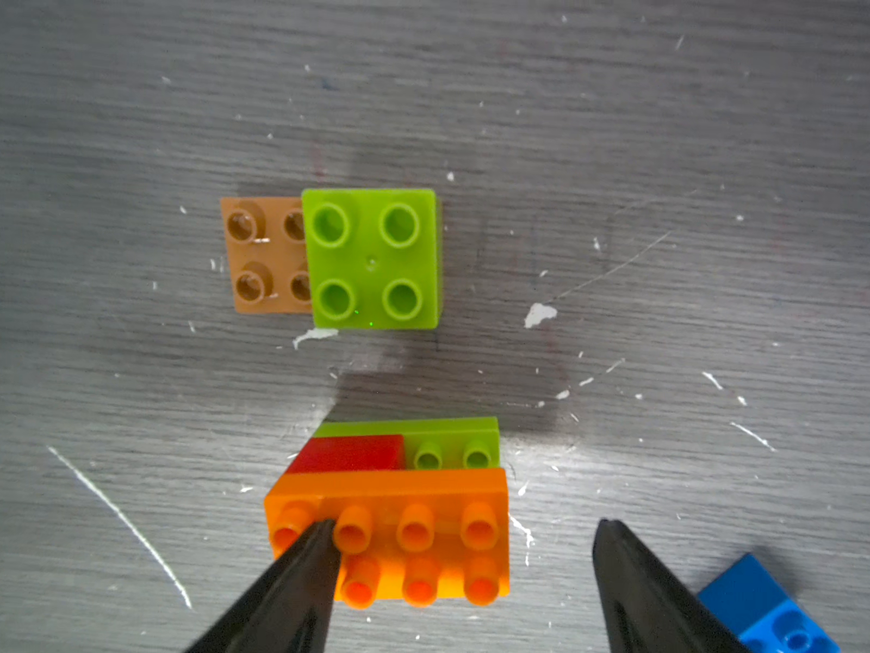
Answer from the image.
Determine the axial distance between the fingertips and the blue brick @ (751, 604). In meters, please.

0.013 meters

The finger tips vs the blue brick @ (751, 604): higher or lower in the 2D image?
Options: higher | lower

higher

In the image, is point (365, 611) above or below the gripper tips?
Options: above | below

below

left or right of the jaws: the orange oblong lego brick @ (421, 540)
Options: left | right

left

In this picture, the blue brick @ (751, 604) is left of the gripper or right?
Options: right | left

right

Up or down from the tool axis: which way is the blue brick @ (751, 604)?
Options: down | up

down

